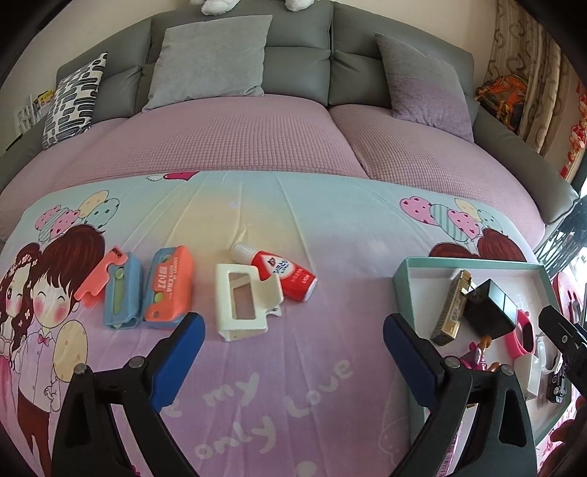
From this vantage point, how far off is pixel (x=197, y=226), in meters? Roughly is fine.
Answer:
Somewhere near 0.21 m.
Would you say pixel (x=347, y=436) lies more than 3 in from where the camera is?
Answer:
Yes.
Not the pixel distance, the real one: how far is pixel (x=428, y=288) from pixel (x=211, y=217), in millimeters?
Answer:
~229 mm
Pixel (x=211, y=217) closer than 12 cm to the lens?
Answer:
No.
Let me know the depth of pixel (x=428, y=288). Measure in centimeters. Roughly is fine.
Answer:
Estimated at 19 cm.
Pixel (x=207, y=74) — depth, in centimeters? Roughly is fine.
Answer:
Roughly 48 cm.
